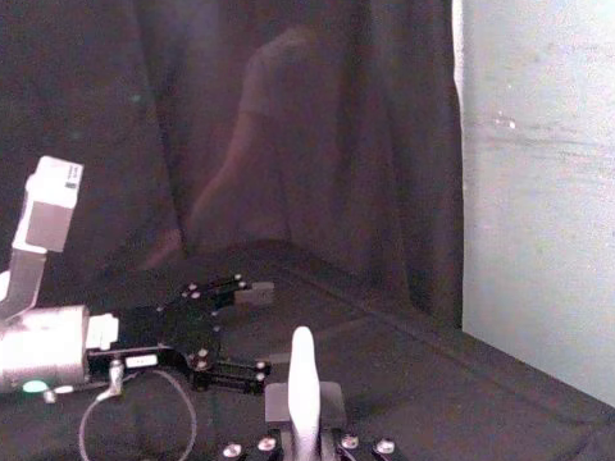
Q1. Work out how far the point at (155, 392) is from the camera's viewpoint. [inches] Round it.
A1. approx. 20 inches

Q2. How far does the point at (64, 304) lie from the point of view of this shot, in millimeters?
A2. approx. 747 millimeters

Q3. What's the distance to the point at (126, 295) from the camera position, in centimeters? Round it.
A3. approx. 75 centimeters

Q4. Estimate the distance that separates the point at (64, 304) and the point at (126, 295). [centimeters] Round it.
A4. approx. 10 centimeters

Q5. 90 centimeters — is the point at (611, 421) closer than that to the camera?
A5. yes

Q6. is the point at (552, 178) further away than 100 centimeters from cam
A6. no

